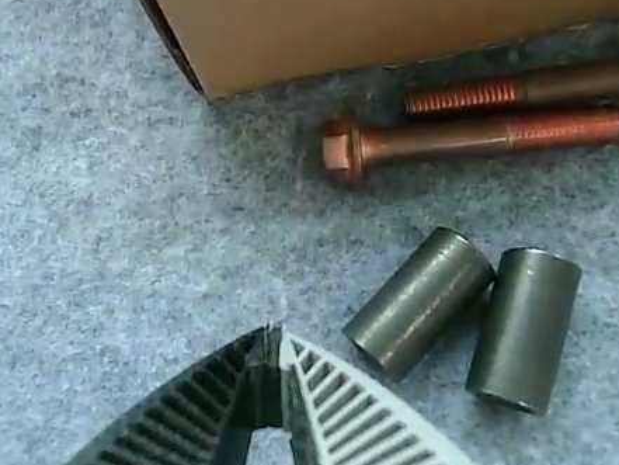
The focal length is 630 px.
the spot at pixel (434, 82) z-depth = 16.8 cm
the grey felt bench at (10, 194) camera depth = 17.0 cm
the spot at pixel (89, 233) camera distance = 16.5 cm
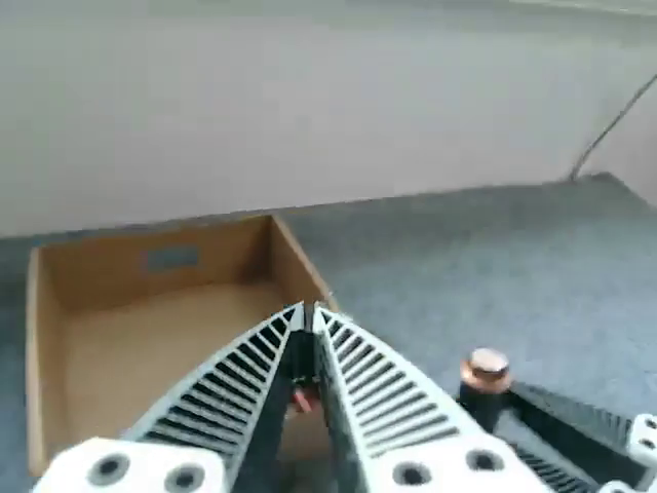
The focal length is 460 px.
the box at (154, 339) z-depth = 35.8 cm
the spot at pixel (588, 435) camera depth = 16.8 cm
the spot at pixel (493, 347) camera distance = 39.3 cm
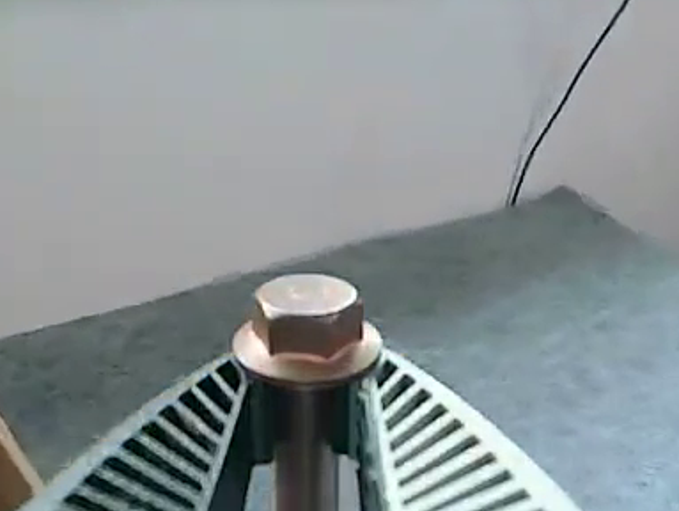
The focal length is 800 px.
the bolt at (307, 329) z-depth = 11.6 cm
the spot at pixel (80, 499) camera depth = 8.8 cm
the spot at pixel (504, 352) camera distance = 52.2 cm
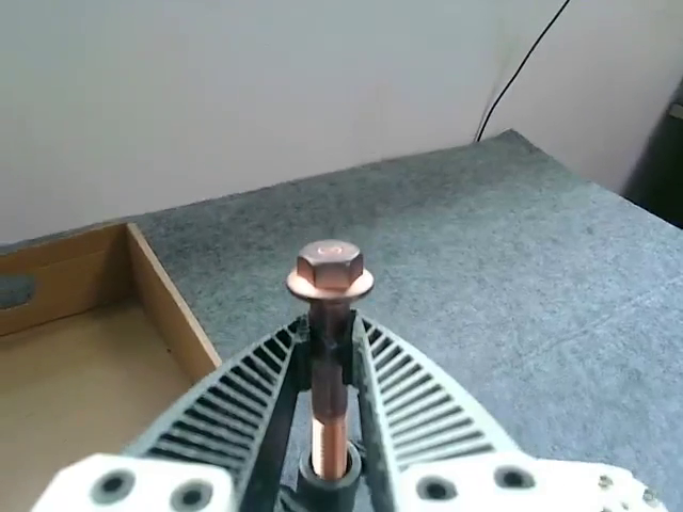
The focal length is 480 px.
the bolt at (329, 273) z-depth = 11.4 cm
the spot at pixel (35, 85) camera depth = 34.1 cm
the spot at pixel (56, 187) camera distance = 39.1 cm
